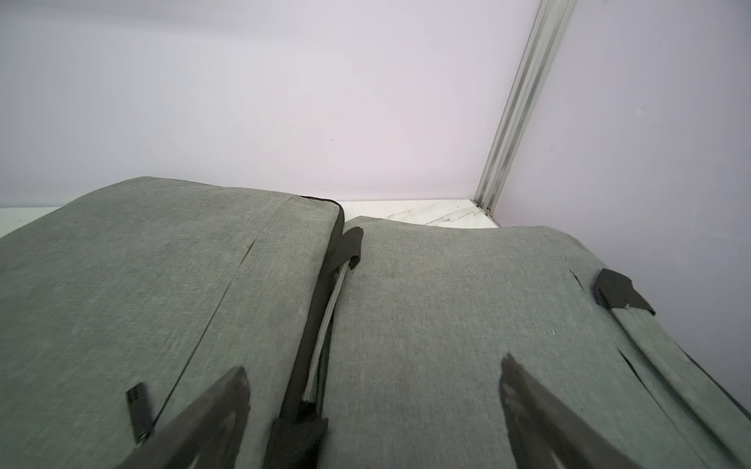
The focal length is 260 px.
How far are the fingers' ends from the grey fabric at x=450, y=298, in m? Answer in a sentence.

Distance from the claw tips to the grey fabric at x=450, y=298 is estimated at 0.153 m.

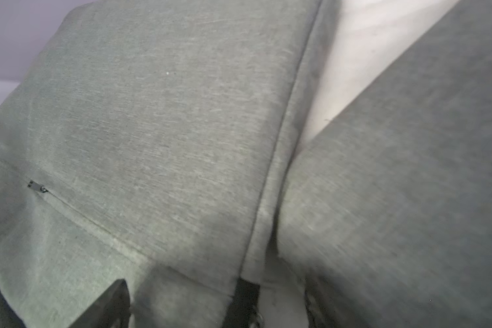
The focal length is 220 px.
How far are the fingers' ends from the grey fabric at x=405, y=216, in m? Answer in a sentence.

Distance from the claw tips to the grey fabric at x=405, y=216 is estimated at 0.079 m.

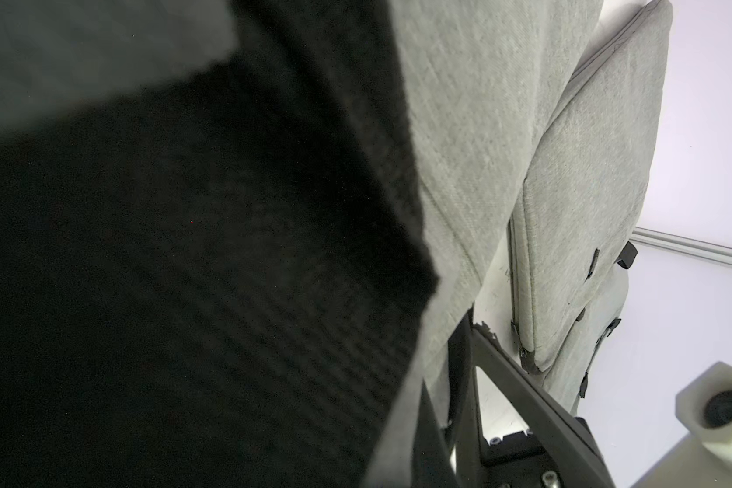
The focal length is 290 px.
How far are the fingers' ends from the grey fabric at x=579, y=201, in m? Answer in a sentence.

Distance from the claw tips to the grey fabric at x=579, y=201 is estimated at 0.265 m.

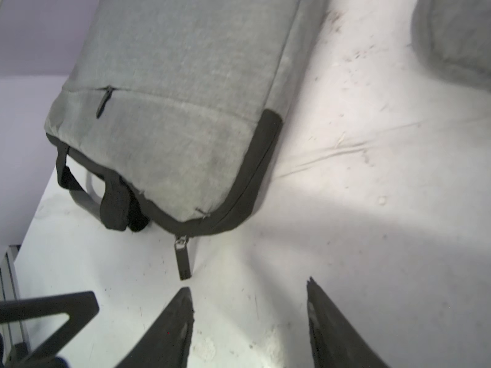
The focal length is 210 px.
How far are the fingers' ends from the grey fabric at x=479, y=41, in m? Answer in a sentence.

Distance from the claw tips to the grey fabric at x=479, y=41 is estimated at 0.127 m.

